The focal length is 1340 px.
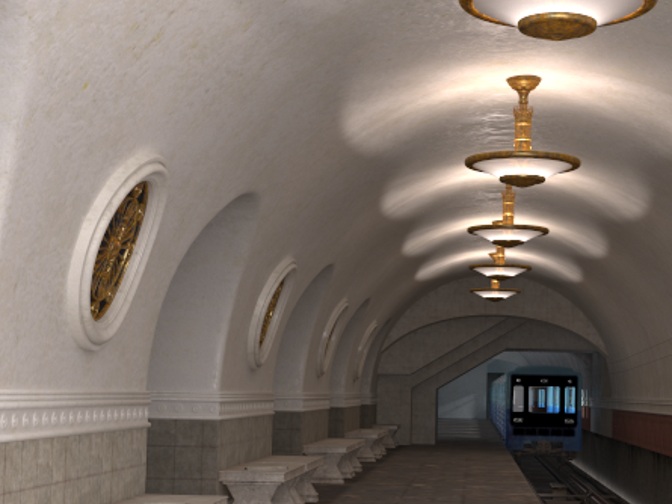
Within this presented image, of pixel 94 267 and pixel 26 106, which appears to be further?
pixel 94 267

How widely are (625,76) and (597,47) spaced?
28.6 inches

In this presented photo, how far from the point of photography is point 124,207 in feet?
26.2

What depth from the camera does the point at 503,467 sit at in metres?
23.0

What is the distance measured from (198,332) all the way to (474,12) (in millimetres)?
6065

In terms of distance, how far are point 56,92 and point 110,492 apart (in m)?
3.30

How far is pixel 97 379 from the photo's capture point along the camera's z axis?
27.4 feet

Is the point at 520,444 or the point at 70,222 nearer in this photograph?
the point at 70,222

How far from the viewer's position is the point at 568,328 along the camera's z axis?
30.4 metres

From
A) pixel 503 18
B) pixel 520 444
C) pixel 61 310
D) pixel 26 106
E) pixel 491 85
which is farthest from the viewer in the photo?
pixel 520 444

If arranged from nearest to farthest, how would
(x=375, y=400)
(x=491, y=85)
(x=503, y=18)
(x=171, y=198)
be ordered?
(x=503, y=18) → (x=171, y=198) → (x=491, y=85) → (x=375, y=400)

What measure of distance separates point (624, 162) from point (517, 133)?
3.10 m

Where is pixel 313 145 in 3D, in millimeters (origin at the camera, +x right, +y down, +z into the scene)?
(-186, -892, 11315)

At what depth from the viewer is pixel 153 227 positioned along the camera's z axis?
853 cm

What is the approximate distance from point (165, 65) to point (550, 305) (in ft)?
78.6

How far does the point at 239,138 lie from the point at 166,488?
13.6ft

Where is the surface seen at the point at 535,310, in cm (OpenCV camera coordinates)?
(457, 133, 3047)

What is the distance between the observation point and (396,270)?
75.2 feet

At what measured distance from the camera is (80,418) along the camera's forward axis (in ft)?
26.2

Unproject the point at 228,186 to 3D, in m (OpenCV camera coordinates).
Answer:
(-0.80, -0.49, 10.10)

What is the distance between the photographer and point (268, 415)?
15204mm

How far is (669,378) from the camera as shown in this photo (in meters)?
21.6
